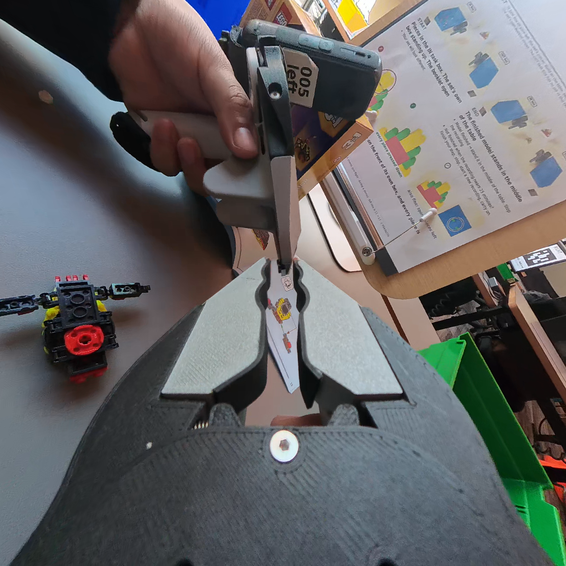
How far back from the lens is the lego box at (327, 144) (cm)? 24.4cm
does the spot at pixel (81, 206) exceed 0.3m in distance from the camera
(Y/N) N
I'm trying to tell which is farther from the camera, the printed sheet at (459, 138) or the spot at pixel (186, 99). the printed sheet at (459, 138)
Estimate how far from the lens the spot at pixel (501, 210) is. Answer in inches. 10.5in
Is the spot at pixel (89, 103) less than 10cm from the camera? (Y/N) N
